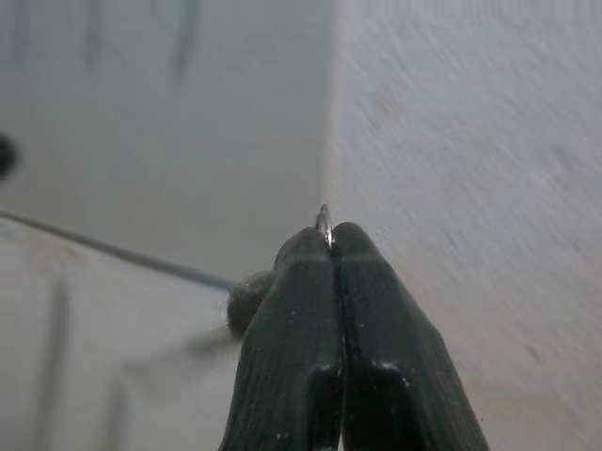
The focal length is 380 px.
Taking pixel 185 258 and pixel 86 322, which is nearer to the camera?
pixel 185 258

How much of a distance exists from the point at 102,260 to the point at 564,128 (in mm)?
257

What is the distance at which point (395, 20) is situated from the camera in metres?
0.128

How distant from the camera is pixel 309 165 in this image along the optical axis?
15.9 cm

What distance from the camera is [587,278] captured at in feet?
0.423

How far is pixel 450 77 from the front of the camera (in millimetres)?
127

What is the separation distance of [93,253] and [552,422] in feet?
0.872

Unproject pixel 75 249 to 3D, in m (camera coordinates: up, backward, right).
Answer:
(-0.019, -0.260, -0.156)

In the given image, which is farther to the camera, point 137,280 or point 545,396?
point 137,280

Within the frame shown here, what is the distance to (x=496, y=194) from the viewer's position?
13.3cm

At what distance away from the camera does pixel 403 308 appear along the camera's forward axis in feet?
0.212

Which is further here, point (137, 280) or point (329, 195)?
point (137, 280)

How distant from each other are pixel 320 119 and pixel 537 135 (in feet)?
0.247

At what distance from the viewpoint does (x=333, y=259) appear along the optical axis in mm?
79

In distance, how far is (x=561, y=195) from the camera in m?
0.124

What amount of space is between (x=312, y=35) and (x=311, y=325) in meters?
0.117

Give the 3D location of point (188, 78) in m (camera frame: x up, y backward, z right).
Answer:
(0.064, -0.168, -0.051)

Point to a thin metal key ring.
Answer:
(323, 220)
